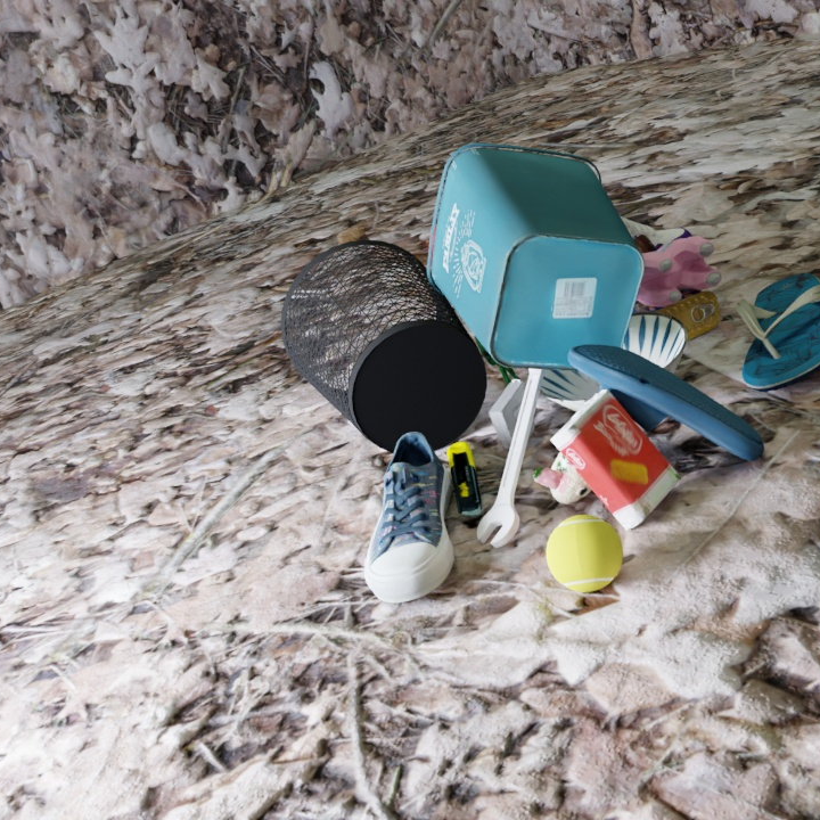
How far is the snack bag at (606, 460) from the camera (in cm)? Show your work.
Edge pixels: (576, 411), (658, 505)
Real span across the line of sight ≈ 11.6 cm
Span in pixels = √((658 - 576)² + (505 - 411)²) = 125 px
Focal length ≈ 1050 px
Distance from the camera = focal length · real span / span in pixels = 1050 · 11.6 / 125 = 97.4 cm
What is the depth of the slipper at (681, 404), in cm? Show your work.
Edge pixels: (574, 347), (751, 460)
Real span across the line of sight ≈ 20.5 cm
Span in pixels = √((751 - 574)² + (460 - 347)²) = 210 px
Distance from the camera = focal length · real span / span in pixels = 1050 · 20.5 / 210 = 102.5 cm
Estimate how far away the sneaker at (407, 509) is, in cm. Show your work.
Edge pixels: (421, 433), (383, 602)
Real span across the line of sight ≈ 17.1 cm
Span in pixels = √((421 - 383)² + (602 - 433)²) = 173 px
Distance from the camera = focal length · real span / span in pixels = 1050 · 17.1 / 173 = 103.8 cm
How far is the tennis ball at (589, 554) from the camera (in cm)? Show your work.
Edge pixels: (584, 514), (584, 593)
Real span across the line of sight ≈ 6.7 cm
Span in pixels = 593 - 514 = 79 px
Distance from the camera = focal length · real span / span in pixels = 1050 · 6.7 / 79 = 89.1 cm
